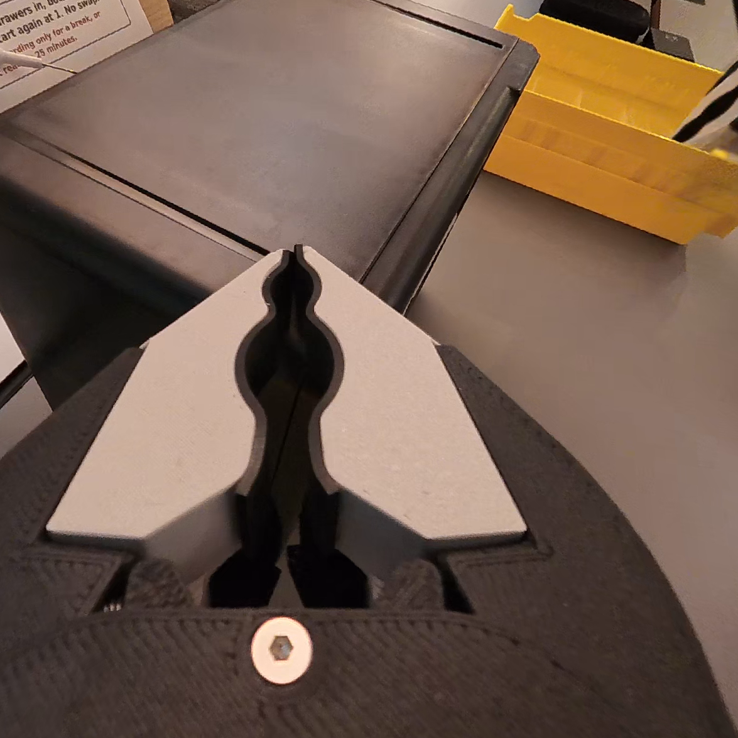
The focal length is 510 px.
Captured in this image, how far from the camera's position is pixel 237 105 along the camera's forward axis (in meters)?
0.182

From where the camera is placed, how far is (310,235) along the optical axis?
0.513 ft

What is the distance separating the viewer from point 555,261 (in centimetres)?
52.0

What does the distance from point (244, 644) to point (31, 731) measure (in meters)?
0.020

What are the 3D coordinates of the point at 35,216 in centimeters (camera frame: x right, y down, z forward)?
(-10.4, -4.8, 13.8)

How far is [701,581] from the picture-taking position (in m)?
0.383

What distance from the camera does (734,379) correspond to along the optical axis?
1.610 feet

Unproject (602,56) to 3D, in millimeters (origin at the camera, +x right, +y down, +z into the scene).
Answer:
(273, -383, 606)

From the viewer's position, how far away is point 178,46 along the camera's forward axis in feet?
0.637

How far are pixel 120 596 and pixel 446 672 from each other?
0.037 m

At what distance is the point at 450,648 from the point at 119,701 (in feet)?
0.105

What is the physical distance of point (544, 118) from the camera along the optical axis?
19.71 inches

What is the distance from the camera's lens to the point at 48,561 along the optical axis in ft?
0.199

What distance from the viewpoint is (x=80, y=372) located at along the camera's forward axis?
0.677 ft

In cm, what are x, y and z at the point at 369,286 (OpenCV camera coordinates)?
(-0.2, -2.7, 15.3)
